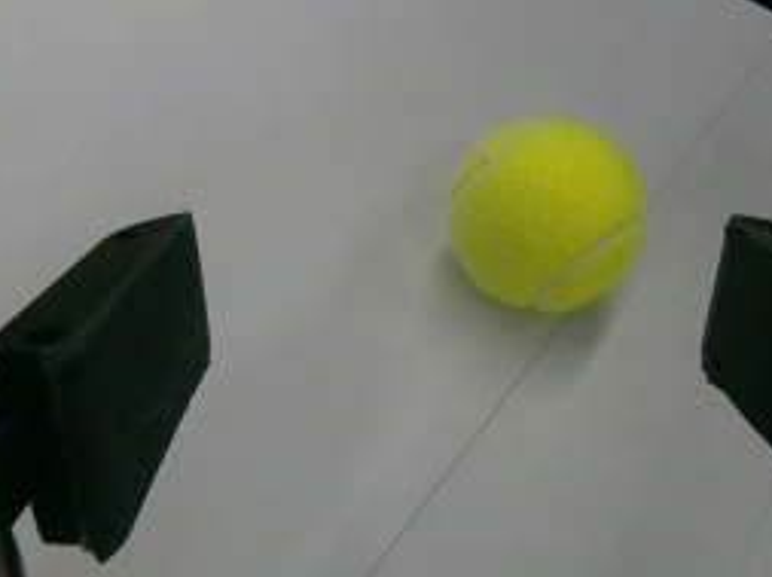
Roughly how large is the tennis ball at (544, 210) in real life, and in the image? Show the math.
Physical size ≈ 6.3 cm
Edge pixels: (544, 117), (544, 309)
Size in pixels = 309 - 117 = 192 px
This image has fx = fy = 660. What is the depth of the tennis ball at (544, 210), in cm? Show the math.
Depth = focal length · physical size / size in pixels = 660 · 6.3 / 192 = 21.7 cm
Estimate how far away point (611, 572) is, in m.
0.204
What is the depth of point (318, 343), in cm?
22.8
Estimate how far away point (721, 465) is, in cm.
23.1
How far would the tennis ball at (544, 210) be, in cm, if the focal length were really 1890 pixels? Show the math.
Depth = focal length · physical size / size in pixels = 1890 · 6.3 / 192 = 62.0 cm
